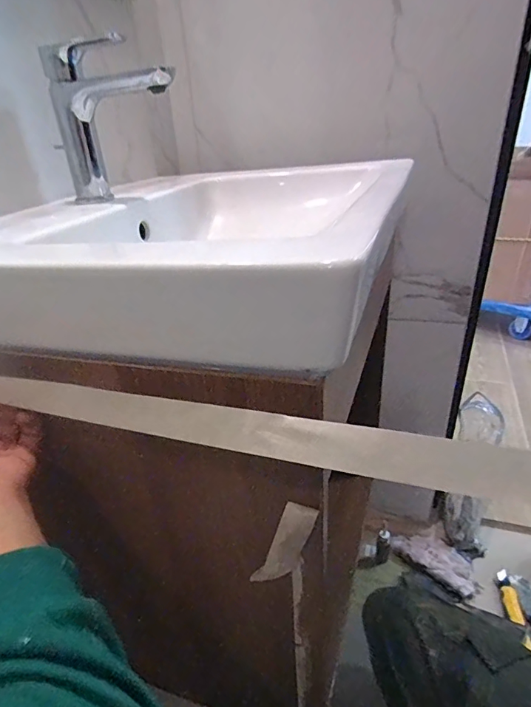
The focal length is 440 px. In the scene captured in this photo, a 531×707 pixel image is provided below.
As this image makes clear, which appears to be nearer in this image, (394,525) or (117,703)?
(117,703)

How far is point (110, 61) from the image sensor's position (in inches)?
27.49

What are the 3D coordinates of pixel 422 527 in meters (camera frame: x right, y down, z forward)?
(0.395, 0.445, 1.091)

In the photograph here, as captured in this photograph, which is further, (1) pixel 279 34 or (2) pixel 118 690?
(1) pixel 279 34

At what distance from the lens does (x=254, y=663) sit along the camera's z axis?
2.040 feet

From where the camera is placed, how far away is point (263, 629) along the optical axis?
2.134ft

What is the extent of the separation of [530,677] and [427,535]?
1.871 feet

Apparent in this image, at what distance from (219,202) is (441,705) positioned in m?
0.786

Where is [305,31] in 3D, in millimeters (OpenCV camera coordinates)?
(60, -498, 749)

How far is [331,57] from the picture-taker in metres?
0.758

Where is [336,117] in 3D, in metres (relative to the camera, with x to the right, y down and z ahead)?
(0.117, -0.395, 0.803)

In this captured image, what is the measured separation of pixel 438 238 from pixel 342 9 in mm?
378

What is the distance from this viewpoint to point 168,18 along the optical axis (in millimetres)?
793

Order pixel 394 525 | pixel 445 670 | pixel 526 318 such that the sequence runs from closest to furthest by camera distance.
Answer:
1. pixel 445 670
2. pixel 394 525
3. pixel 526 318

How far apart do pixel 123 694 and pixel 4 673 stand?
6.8 centimetres

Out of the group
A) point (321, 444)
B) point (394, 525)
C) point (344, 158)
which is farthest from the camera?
point (394, 525)

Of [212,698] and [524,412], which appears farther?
[524,412]

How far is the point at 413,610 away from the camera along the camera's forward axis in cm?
66.9

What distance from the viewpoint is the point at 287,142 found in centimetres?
84.9

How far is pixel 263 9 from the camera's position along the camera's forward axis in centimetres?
75.3

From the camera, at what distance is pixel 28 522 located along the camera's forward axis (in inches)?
11.27

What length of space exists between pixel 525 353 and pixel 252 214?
1.605m

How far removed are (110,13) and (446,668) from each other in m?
1.031
